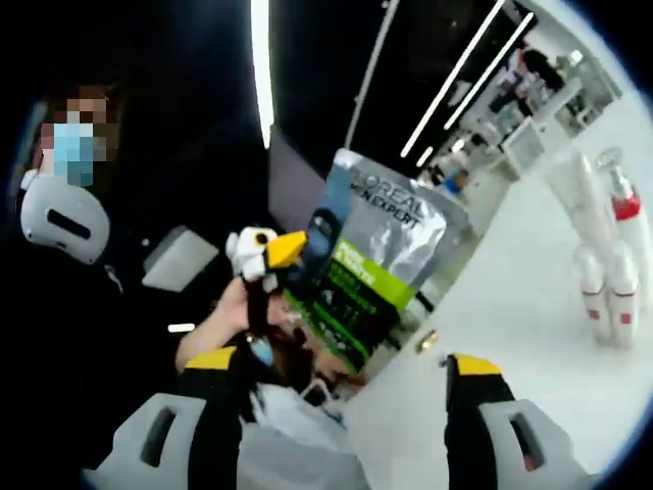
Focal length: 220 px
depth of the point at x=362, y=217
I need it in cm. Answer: The point at x=362, y=217 sits about 15cm away.
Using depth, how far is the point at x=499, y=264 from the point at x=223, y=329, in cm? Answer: My estimate is 61cm.
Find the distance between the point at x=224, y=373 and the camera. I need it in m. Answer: Maybe 0.08m.
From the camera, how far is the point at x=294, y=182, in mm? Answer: Maybe 736mm.
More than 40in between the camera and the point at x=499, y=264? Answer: no
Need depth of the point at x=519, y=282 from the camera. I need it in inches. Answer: The depth is 13in.
